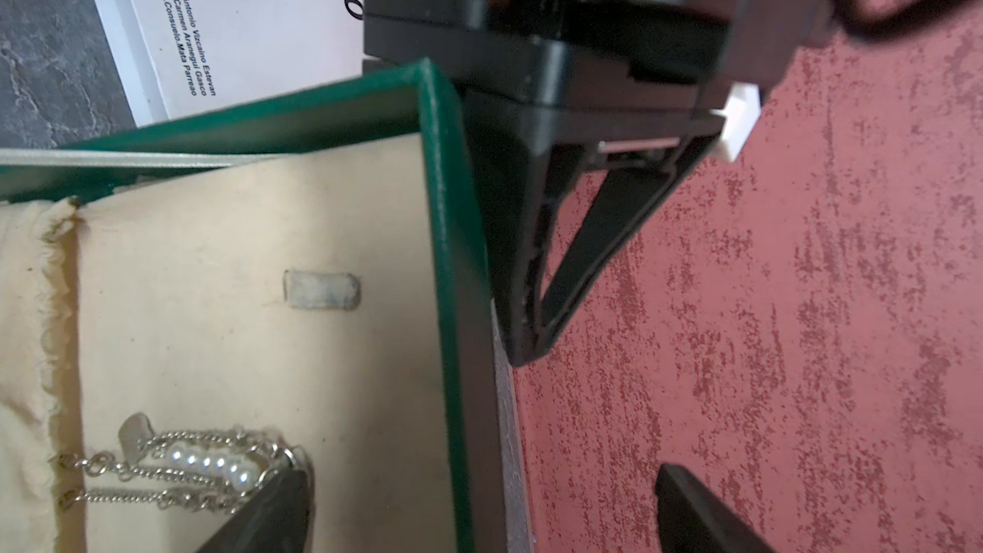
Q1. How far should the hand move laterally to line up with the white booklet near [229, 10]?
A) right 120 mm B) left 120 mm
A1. B)

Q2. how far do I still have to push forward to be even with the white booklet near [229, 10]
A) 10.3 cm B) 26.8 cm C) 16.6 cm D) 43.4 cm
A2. C)

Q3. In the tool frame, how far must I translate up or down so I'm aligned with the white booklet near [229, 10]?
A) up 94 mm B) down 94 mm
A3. A)

